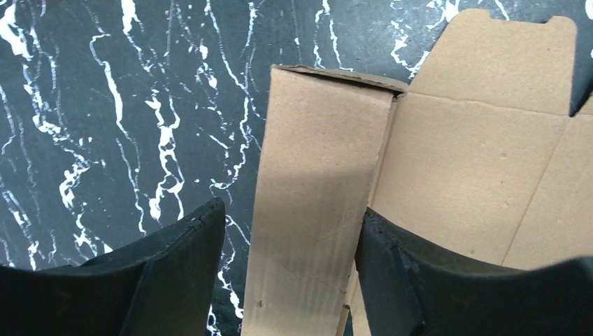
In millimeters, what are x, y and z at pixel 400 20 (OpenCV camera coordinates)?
(64, -89, 177)

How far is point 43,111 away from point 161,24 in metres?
0.16

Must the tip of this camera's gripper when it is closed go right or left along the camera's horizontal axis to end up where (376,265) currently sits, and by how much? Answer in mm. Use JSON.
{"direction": "right", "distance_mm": 32}

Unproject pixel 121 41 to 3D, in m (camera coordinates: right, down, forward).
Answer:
(-0.132, -0.100, 0.233)

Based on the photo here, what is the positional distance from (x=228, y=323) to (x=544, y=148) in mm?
289

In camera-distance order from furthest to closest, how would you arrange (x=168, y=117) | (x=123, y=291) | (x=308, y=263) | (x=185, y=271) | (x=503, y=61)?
(x=168, y=117)
(x=503, y=61)
(x=308, y=263)
(x=185, y=271)
(x=123, y=291)

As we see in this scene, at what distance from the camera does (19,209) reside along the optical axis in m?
0.33

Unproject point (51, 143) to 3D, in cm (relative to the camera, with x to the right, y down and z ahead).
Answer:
(-23.0, -2.6, 28.7)

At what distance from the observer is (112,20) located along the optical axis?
22.9cm

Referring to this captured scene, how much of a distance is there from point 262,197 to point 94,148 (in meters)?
0.22

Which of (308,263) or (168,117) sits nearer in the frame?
(308,263)

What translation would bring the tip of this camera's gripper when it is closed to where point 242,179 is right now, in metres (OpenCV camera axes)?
(-0.036, -0.011, 0.090)

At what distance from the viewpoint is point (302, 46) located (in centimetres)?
19.7

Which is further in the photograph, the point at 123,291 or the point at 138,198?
the point at 138,198

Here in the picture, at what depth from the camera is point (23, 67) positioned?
0.879 feet

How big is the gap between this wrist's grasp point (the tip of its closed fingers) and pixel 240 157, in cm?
9.6

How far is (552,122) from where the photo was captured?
171 mm

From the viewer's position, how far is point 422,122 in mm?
190

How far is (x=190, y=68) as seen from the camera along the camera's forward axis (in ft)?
0.73

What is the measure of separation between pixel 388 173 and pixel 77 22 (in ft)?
0.88

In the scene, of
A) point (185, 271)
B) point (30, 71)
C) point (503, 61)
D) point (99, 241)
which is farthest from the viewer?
point (99, 241)

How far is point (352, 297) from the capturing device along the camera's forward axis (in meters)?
0.24

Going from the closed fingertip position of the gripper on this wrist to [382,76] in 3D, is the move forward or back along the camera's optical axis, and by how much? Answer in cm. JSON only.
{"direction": "forward", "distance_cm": 3.9}

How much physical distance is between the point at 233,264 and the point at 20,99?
0.25 metres

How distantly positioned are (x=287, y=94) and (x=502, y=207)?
166 mm

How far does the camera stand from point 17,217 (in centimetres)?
33.7

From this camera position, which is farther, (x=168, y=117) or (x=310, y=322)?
(x=168, y=117)
